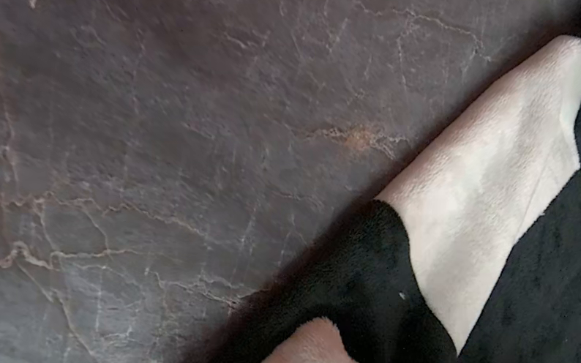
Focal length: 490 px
Out of the point at (24, 190) and the point at (506, 267), which is closer in?
The point at (24, 190)

How far back from the lens is the point at (559, 121) in millimeters?
~299 millimeters

What's the depth of the point at (36, 7) in this frame in millimeters?
~151 millimeters

Could you work out the distance between the point at (559, 121) and the point at (393, 88) in millimeters?
~112 millimeters

Camera distance of the point at (214, 277) in millimeters?
~195 millimeters

